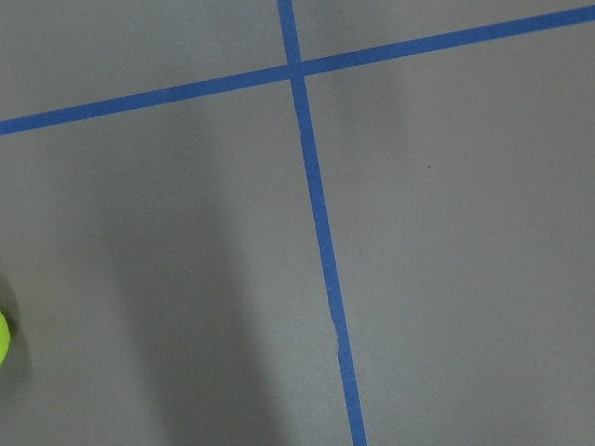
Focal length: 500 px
Query: Please report the distance between the lens and point <532, 31>.
Result: About 0.353m.
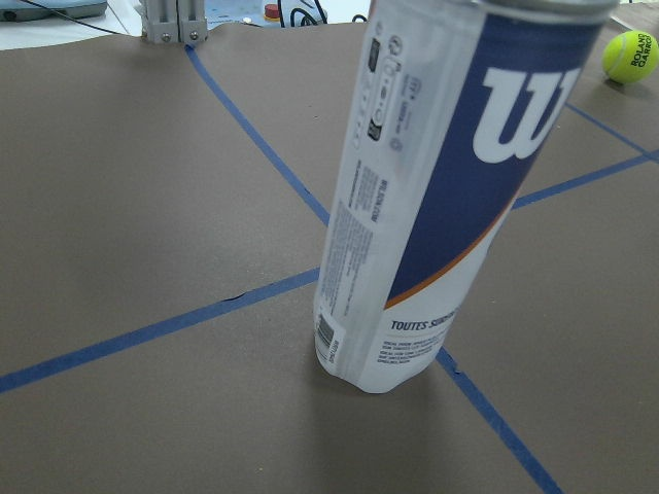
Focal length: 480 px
Query: Please report the distance between the lens and point <473, 320>.
Result: About 0.321m.
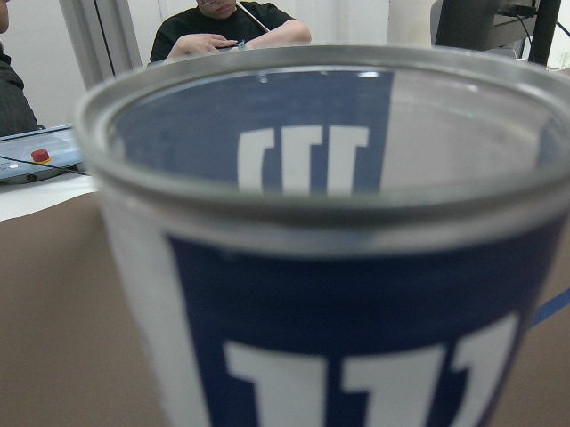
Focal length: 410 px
Query: Please report the distance between the lens and point <540, 53>.
Result: About 0.913m.
